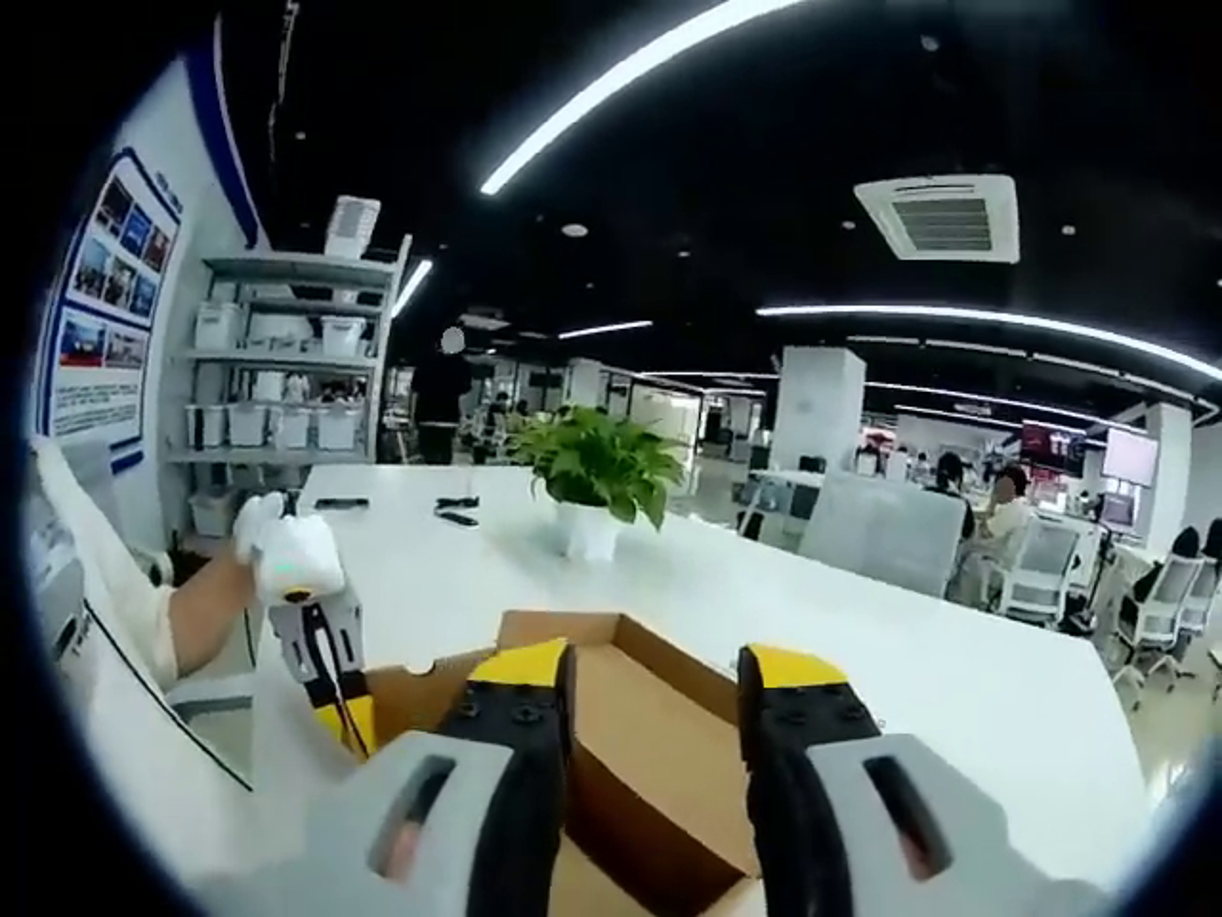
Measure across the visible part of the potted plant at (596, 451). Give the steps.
Physical size: about 25.5 cm
Opposite edges: (574, 408), (633, 522)
Apparent size = sqrt((633 - 574)^2 + (522 - 408)^2) = 128 px
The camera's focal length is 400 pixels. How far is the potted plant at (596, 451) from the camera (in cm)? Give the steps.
Depth = focal length * physical size / apparent size = 400 * 25.5 / 128 = 79.7 cm
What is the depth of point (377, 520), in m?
0.84
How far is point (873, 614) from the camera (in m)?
0.68
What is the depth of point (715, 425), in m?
5.25
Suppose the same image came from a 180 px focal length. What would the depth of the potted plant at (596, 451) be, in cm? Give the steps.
Depth = focal length * physical size / apparent size = 180 * 25.5 / 128 = 35.9 cm
